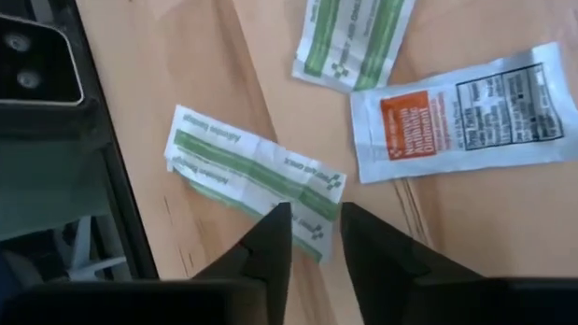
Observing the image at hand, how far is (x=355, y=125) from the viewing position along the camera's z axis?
0.10 meters

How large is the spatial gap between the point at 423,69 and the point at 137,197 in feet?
0.48

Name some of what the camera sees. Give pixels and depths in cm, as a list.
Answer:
- orange-marked sachet (454, 111): 9.1 cm
- green-and-white strip (239, 166): 12.8 cm

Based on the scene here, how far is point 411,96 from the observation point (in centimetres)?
9.6

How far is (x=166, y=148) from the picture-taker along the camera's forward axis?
0.484 ft

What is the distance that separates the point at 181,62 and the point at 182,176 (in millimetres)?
53

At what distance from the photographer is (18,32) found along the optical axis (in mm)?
139

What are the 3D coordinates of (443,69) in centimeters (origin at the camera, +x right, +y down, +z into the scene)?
(4.8, -2.9, 9.2)

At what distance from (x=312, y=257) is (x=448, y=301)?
0.08 meters

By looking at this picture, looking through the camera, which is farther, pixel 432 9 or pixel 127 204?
pixel 127 204

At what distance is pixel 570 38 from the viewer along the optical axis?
7.9 centimetres

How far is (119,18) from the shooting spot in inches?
6.04

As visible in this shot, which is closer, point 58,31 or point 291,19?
point 291,19

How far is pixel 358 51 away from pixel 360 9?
0.043 ft

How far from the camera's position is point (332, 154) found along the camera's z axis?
0.11 metres

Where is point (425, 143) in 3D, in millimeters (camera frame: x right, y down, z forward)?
(44, -6, 96)

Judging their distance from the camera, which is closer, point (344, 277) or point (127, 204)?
point (344, 277)

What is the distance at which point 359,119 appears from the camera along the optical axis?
105mm
